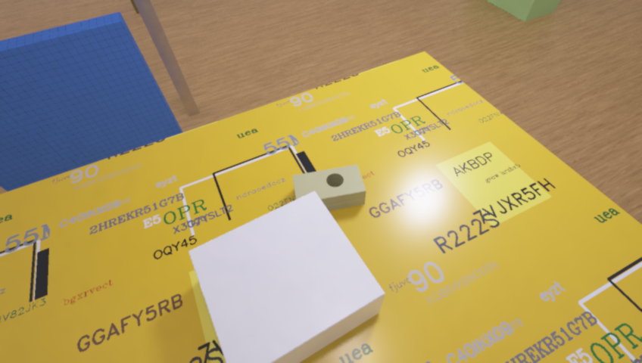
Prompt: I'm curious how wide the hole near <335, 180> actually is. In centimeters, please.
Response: 2.5

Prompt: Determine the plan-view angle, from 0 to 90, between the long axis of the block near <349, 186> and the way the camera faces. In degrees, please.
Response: 83

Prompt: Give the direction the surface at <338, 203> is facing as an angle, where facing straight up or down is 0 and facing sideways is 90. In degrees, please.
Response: 90

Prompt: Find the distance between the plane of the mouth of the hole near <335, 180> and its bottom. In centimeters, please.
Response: 3.0

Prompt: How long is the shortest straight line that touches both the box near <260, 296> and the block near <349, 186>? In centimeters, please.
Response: 0.9

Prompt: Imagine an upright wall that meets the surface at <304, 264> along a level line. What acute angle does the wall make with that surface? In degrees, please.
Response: 90

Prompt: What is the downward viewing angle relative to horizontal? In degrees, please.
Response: 53

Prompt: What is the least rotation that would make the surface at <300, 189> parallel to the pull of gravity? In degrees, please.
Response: 90

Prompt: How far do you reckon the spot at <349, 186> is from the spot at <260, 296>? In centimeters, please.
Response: 19.6

